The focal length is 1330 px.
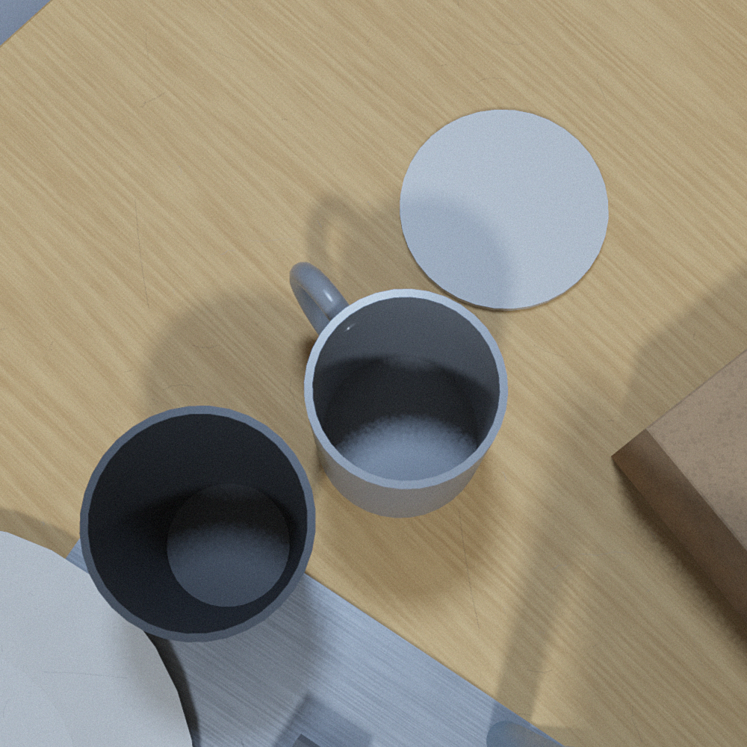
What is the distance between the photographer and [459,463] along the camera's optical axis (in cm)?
59.0

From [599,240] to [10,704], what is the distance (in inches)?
13.07

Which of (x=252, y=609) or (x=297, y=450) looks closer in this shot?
(x=252, y=609)

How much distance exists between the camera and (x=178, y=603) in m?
0.540

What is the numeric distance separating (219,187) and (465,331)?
16.7cm

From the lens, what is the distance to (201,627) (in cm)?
48.8

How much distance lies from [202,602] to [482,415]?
14.5 centimetres

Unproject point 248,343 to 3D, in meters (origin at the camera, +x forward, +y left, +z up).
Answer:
(0.605, 0.057, 0.014)

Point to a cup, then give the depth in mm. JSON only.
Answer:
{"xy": [197, 524], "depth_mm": 582}

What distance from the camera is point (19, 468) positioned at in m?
0.593

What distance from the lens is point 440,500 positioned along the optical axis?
550 millimetres

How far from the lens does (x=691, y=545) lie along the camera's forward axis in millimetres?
574

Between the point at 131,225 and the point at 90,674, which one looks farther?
the point at 131,225

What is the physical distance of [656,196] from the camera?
2.032ft

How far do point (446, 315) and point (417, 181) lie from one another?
12.6cm

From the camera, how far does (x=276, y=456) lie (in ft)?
1.639

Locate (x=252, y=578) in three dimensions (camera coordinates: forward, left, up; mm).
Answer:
(577, 53, -89)

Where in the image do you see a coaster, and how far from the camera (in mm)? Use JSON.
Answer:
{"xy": [503, 210], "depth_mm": 614}

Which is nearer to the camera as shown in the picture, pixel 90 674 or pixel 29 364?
pixel 90 674
